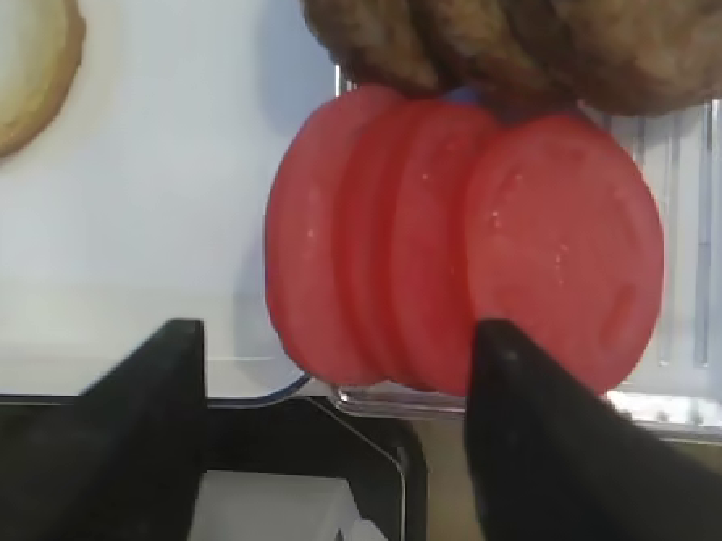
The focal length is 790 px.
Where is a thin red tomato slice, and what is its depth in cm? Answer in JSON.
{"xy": [427, 285], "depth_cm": 21.0}
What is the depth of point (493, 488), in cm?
10.6
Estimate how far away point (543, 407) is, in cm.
9.0
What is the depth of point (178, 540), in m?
0.107
